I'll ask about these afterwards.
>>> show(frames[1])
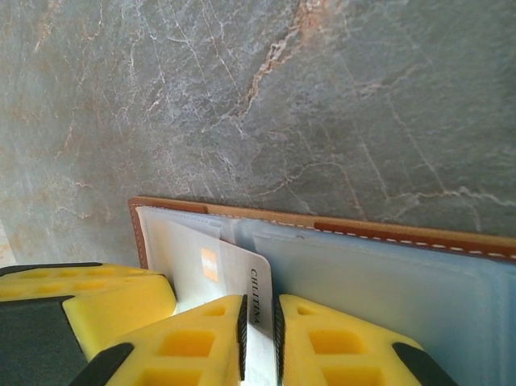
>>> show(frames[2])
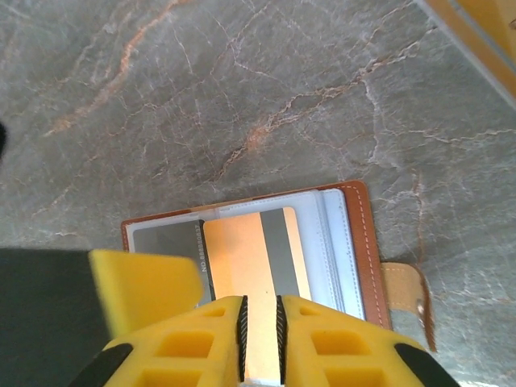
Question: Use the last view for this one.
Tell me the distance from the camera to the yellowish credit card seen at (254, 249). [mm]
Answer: 163

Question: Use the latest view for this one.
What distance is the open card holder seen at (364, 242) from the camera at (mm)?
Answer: 149

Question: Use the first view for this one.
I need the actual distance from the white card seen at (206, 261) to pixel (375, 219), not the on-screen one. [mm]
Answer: 63

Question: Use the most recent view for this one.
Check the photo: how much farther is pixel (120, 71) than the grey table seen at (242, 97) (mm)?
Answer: 36

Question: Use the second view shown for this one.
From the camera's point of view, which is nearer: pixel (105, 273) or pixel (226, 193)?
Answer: pixel (105, 273)

